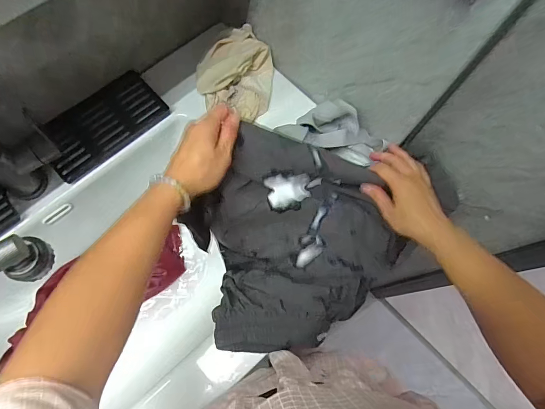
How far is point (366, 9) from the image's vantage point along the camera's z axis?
1.367 feet

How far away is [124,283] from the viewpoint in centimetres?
26.9

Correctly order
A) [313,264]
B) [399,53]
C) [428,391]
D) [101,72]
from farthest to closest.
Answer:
[428,391] → [101,72] → [313,264] → [399,53]

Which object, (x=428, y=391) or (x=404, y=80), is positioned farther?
(x=428, y=391)

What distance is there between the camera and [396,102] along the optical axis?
47.3 cm

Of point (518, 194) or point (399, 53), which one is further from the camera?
point (518, 194)

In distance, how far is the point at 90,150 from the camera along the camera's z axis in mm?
547

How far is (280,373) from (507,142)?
44.0cm

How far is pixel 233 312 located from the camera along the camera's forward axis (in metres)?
0.459

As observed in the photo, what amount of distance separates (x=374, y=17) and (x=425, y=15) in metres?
0.072

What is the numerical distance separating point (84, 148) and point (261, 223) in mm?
333

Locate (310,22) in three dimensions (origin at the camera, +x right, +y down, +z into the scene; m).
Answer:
(0.053, -0.261, 0.493)

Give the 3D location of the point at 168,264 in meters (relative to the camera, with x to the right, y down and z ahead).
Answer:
(-0.196, 0.112, 0.623)

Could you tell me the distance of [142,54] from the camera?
57.3 cm

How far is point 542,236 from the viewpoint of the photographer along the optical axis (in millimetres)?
577

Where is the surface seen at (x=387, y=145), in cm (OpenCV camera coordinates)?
(16.9, -8.7, 51.6)

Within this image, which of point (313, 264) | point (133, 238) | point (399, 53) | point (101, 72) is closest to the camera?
point (133, 238)

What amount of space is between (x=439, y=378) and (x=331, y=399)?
117.6 centimetres

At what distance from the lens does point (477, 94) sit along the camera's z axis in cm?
49.0

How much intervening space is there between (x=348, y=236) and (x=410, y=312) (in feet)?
3.153

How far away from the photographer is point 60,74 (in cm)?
49.8

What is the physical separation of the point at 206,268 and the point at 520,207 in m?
0.527

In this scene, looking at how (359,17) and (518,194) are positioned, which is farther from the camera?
(518,194)
